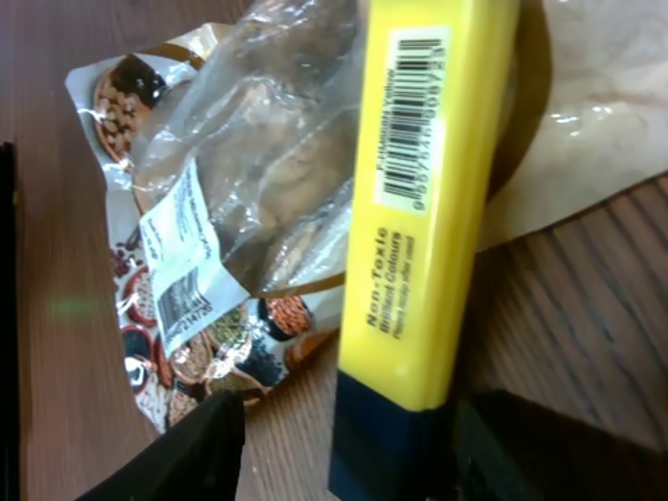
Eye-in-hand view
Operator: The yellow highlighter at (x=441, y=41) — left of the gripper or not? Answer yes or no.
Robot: no
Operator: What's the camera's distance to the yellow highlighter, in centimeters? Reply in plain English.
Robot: From the viewpoint of this photo, the yellow highlighter is 7.4 cm away.
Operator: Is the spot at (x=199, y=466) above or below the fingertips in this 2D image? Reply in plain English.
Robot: The spot at (x=199, y=466) appears below the fingertips in the 2D image.
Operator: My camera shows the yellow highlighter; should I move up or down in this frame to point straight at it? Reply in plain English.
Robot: In the wrist camera frame, the gripper points at the yellow highlighter by going up.
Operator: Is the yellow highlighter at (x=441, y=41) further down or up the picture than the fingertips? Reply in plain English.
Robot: In the picture, the yellow highlighter at (x=441, y=41) appears further up.
